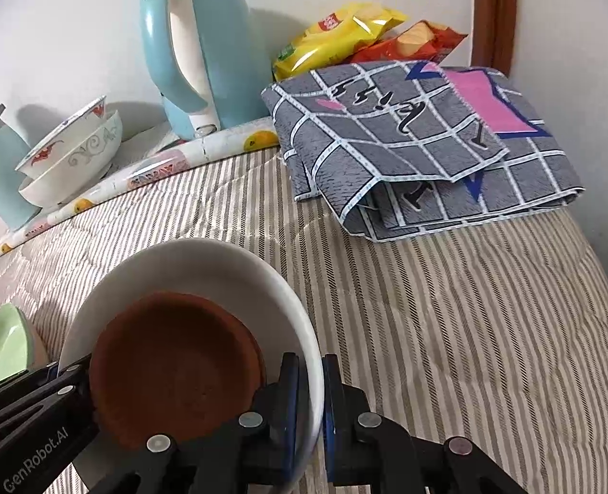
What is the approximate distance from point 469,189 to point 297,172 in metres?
0.141

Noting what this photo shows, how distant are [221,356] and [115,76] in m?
0.490

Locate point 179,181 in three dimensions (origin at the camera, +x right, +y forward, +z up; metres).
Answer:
(-0.134, 0.297, 0.075)

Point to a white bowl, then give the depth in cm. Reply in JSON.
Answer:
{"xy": [189, 267], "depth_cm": 13.1}

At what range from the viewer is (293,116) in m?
0.216

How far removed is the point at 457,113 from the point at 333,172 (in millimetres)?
146

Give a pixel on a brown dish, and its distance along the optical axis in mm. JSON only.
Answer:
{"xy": [174, 363], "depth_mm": 117}

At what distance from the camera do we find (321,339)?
169 millimetres

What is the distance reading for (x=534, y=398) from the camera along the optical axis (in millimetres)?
121

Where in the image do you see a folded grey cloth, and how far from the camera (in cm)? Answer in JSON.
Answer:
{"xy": [424, 143], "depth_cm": 21.8}

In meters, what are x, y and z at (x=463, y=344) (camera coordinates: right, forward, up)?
(0.097, 0.152, -0.056)

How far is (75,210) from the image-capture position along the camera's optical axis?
0.994ft

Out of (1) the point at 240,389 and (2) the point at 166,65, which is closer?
(1) the point at 240,389

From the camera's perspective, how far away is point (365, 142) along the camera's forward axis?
0.627ft

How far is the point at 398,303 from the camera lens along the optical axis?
17.5 centimetres

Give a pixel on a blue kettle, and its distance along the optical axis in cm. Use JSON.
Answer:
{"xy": [203, 56], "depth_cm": 24.9}

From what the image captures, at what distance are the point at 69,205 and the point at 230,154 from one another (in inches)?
9.38

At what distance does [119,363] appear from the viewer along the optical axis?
0.104 m

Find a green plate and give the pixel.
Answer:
[1,354]

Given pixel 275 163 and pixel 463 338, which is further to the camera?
pixel 275 163

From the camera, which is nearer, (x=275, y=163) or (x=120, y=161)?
(x=275, y=163)

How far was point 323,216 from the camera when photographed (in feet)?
0.756
